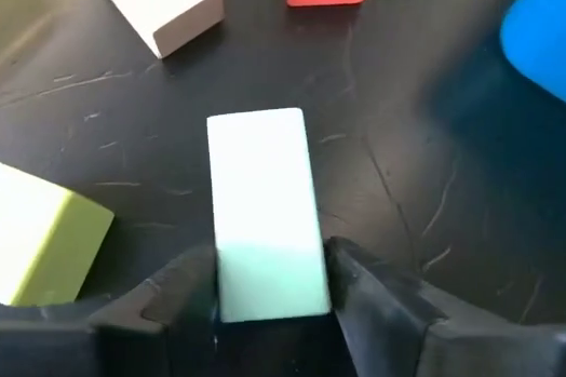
wrist-cam TCP alignment to the pale green block at (12, 245): Left by 7 centimetres / up by 2 centimetres
